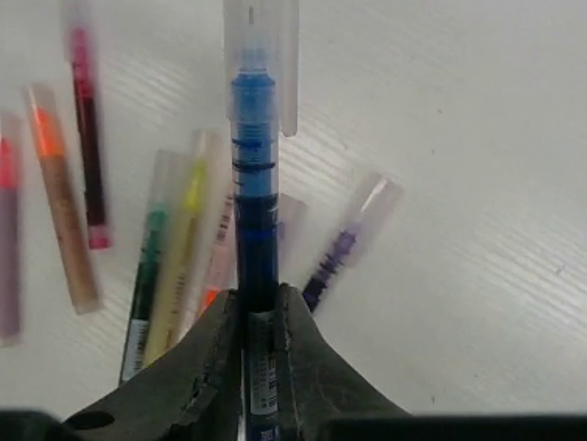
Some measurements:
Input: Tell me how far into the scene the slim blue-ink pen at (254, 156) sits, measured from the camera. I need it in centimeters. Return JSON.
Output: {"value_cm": 12.8}
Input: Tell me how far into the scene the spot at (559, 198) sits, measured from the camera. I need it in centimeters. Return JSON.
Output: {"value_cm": 27.4}
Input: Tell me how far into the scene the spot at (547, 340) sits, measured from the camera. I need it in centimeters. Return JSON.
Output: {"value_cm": 27.1}
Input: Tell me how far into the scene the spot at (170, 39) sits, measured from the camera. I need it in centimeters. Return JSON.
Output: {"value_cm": 30.3}
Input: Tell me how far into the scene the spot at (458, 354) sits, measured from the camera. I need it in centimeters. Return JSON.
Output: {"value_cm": 27.6}
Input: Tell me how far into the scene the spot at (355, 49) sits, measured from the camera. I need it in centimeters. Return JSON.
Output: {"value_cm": 29.0}
